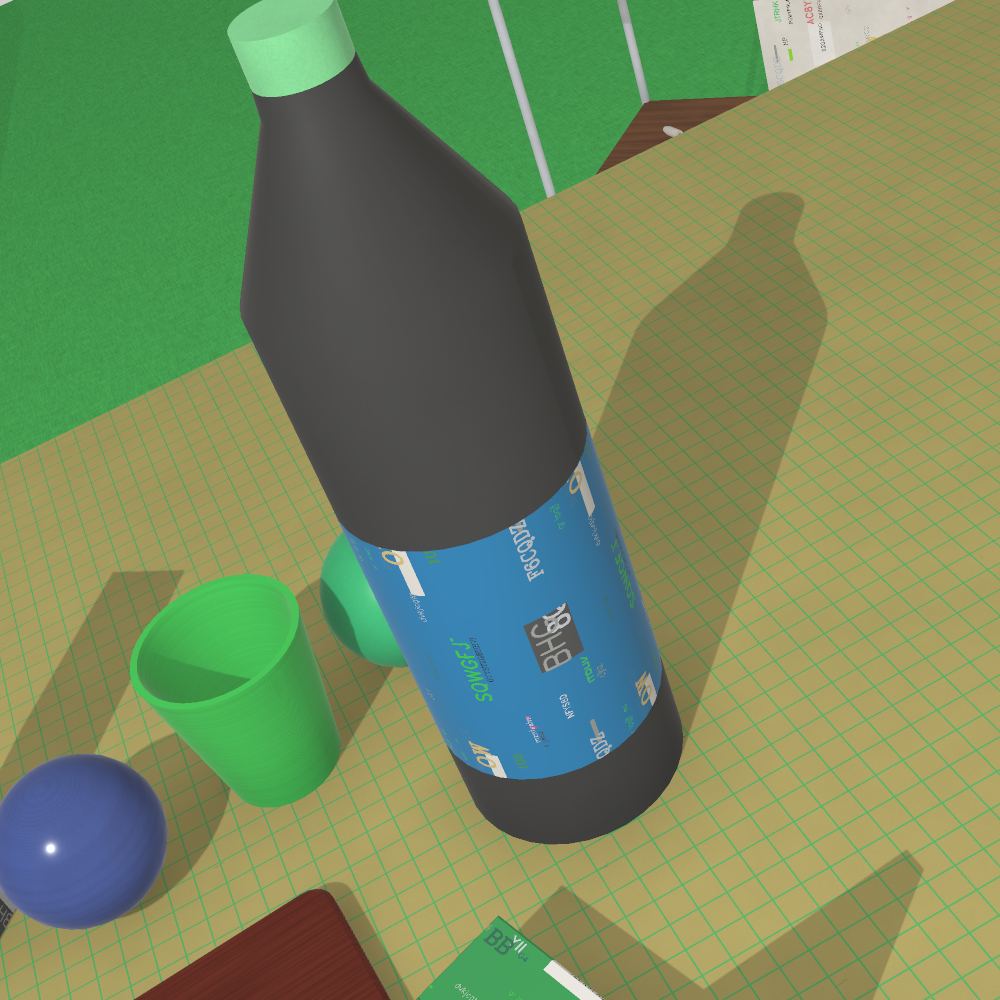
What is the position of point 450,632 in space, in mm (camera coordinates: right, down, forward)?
(-16, 43, 479)

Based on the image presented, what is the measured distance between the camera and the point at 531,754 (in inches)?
20.34

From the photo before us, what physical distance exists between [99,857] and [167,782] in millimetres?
88

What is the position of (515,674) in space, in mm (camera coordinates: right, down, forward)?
(5, 58, 490)

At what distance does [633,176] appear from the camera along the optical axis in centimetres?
90.4

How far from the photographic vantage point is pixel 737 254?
809mm

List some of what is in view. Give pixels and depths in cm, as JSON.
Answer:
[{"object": "bottle", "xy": [448, 437], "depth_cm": 42.6}]

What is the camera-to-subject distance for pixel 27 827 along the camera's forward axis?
0.55 metres

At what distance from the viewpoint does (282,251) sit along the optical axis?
0.41 meters

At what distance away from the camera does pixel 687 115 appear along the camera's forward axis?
159.7 centimetres

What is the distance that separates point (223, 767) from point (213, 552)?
0.18 m

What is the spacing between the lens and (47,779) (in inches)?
21.95

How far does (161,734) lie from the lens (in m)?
0.66

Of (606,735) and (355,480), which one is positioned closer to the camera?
(355,480)

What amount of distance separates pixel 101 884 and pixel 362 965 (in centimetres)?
10.5

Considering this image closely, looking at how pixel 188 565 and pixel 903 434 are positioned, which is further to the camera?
pixel 188 565

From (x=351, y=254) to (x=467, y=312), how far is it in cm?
3.5

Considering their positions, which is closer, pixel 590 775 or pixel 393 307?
pixel 393 307
